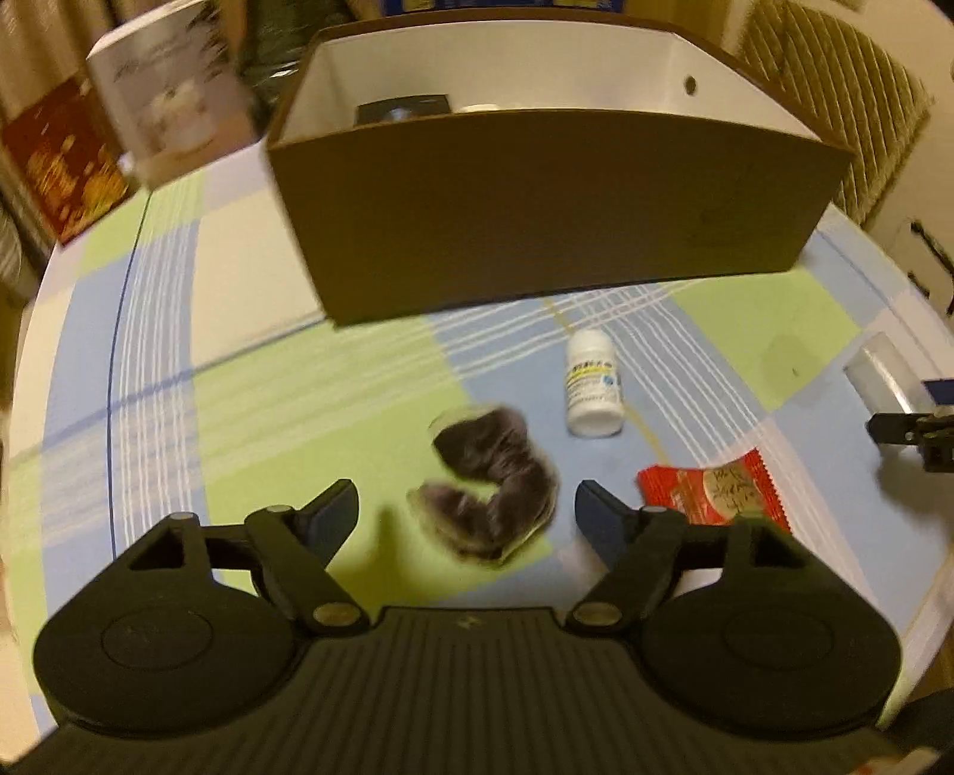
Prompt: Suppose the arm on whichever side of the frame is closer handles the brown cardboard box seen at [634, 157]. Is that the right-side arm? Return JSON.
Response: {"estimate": "yes"}

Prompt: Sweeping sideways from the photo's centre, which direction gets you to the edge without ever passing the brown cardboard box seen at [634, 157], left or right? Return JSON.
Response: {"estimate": "left"}

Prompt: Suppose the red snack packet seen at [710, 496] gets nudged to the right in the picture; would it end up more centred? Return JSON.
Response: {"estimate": "no"}

